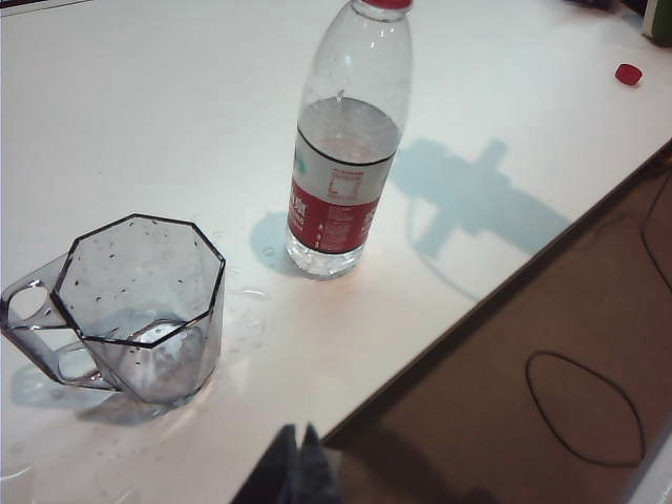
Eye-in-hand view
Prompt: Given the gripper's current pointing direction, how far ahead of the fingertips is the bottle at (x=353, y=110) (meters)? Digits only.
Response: 0.207

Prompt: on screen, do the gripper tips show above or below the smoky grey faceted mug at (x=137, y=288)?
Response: below

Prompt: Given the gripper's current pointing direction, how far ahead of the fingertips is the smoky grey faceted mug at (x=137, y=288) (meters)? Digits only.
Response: 0.183

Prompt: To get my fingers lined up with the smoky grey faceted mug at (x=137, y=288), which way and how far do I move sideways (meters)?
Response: left 0.121

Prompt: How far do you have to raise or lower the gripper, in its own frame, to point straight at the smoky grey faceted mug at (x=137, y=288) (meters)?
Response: down 0.083

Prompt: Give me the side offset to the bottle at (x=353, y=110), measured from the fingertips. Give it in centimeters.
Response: right 1.2

